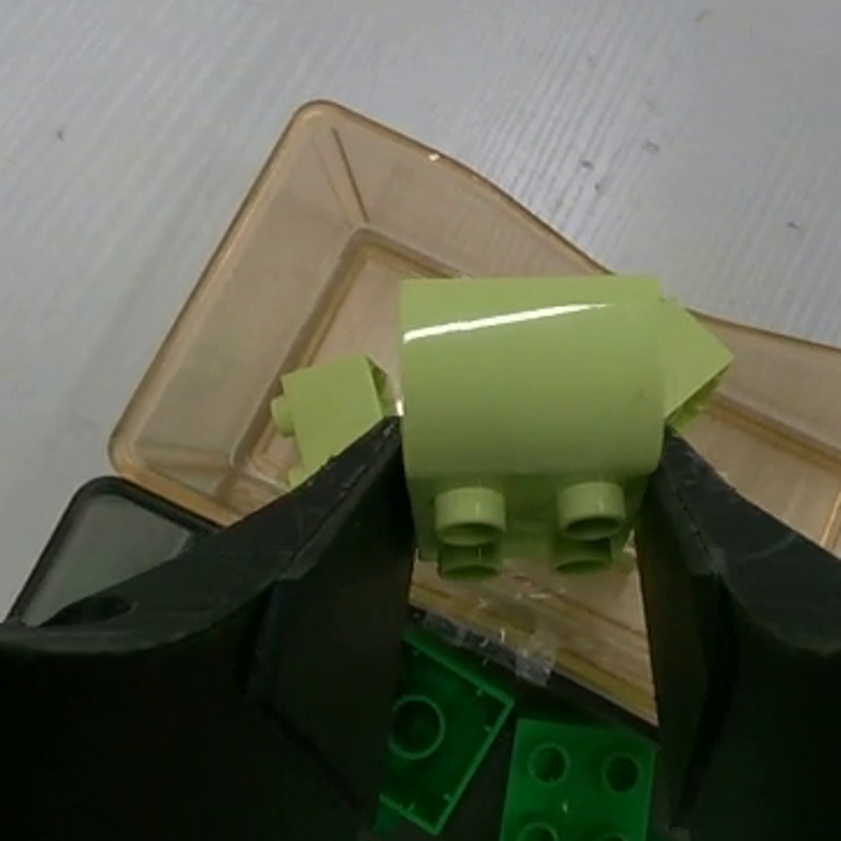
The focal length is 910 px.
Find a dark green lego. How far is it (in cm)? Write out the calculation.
Position in the image: (579, 779)
Endpoints: (506, 799), (647, 815)
Apparent size = √((647 - 506)² + (815 - 799)²) = 142 px
True size ≈ 3.1 cm
Distance = focal length · true size / apparent size = 910 · 3.1 / 142 = 19.9 cm
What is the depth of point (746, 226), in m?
0.249
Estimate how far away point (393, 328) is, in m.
0.234
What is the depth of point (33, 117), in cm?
23.6
